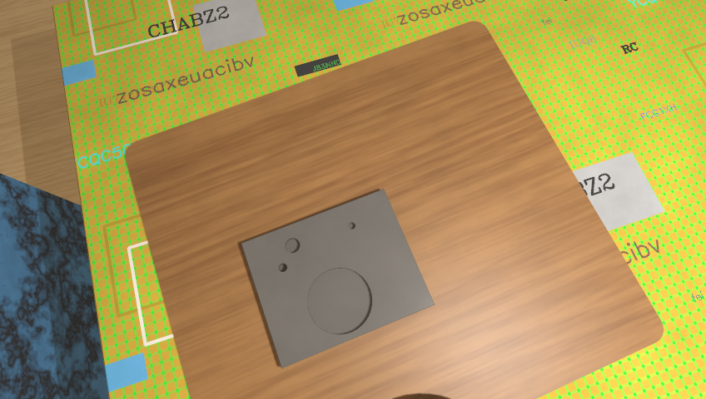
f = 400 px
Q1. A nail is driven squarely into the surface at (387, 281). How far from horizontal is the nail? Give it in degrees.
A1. 90

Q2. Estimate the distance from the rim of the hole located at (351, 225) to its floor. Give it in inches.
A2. 0.2

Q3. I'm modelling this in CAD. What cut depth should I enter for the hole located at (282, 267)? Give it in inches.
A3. 0.3

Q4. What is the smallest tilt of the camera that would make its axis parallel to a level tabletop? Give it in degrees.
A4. 74

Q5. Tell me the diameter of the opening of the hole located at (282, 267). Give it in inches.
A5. 0.3

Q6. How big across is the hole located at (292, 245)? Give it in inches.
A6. 0.5

